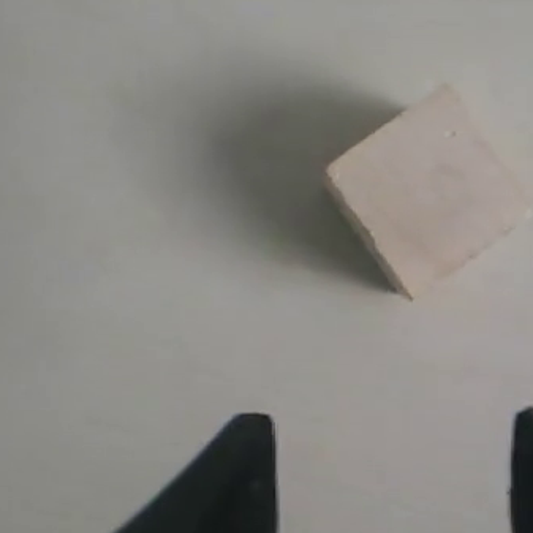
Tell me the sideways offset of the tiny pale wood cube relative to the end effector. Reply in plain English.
My estimate is 0.4 inches to the right.
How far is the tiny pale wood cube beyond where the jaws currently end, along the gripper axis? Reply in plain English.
The tiny pale wood cube: 3.6 inches.
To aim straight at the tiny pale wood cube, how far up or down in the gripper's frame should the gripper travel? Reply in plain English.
About 0.8 inches up.
